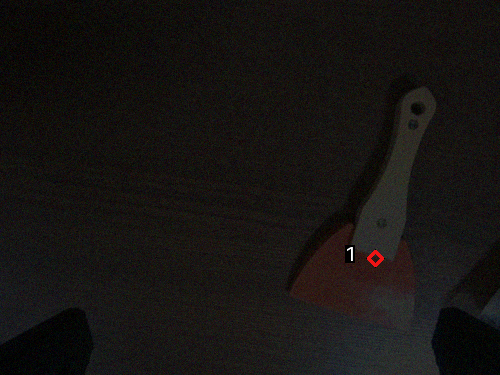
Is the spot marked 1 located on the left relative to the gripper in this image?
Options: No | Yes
No
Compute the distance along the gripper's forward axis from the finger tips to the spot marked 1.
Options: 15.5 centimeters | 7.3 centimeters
15.5 centimeters
